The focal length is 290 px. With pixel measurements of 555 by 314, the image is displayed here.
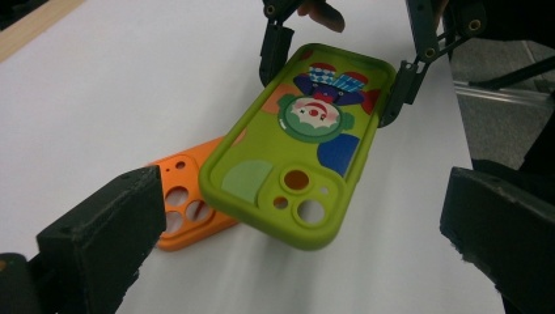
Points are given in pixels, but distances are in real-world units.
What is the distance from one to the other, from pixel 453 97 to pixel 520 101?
4.407ft

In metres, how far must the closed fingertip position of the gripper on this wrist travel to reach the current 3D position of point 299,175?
0.03

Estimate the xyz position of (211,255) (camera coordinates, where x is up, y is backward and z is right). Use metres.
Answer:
(-0.068, -0.195, -0.046)

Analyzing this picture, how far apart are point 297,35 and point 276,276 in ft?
0.95

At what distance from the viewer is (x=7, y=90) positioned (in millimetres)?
291

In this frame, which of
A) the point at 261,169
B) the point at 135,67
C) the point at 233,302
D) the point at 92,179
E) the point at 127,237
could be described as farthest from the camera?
the point at 135,67

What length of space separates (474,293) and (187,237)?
192 mm

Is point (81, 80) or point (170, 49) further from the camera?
point (170, 49)

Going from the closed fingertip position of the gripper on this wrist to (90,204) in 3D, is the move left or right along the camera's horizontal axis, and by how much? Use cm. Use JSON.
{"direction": "left", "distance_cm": 5.3}

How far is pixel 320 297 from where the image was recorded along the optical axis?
7.11 inches

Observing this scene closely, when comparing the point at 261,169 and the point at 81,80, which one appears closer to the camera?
the point at 261,169

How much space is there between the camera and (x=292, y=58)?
20.6 centimetres

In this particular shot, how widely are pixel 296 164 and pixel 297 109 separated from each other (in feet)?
0.14

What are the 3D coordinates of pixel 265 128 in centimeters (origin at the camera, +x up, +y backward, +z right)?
(1.6, -16.5, -0.7)

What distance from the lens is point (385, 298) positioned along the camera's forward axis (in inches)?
7.12

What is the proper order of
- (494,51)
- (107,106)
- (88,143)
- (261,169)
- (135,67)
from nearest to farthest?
1. (261,169)
2. (88,143)
3. (107,106)
4. (135,67)
5. (494,51)

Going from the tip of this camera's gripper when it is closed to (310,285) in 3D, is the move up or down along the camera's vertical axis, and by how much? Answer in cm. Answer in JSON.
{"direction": "down", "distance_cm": 7.6}

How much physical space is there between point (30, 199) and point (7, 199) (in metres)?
0.02

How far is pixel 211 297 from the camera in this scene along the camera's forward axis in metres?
0.18

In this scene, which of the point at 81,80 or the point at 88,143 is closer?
the point at 88,143

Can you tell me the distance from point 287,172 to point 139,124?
18.4 cm

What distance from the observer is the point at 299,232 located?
12.7 centimetres

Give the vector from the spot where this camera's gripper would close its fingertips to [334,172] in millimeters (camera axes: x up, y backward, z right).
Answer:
(0, -34, 20)

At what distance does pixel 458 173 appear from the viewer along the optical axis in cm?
8.1

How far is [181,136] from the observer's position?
0.846ft

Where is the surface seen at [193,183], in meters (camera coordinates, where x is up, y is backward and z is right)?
(-0.020, -0.213, -0.063)

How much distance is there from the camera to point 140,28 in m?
0.36
